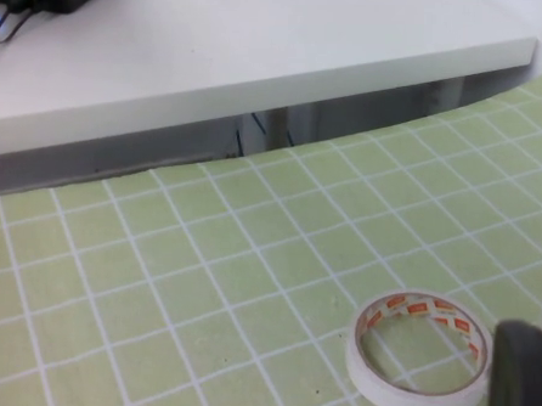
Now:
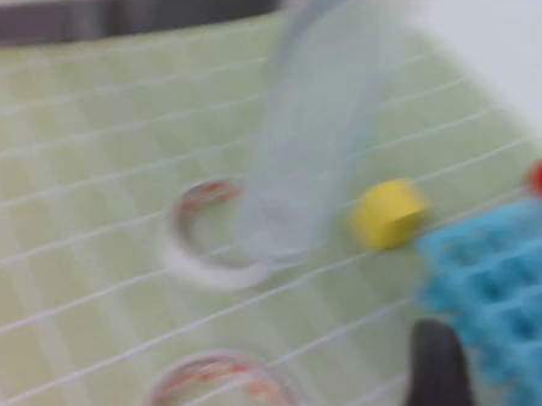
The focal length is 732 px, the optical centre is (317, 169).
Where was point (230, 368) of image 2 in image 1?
out of view
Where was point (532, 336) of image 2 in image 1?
out of view
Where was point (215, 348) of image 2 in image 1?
out of view
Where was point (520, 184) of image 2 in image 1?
out of view
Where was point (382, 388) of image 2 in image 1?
out of view
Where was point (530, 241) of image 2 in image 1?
out of view
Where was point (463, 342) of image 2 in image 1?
on the gripper
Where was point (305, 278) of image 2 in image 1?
out of view
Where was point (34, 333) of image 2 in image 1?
out of view
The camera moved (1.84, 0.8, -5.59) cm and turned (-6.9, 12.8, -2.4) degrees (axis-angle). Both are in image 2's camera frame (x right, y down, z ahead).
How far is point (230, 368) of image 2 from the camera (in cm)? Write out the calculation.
Match in image 1: out of view, so can't triangulate
Depth by eye: about 45.2 cm
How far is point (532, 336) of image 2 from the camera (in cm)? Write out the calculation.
Match in image 1: out of view, so can't triangulate
Depth by eye: about 48.2 cm
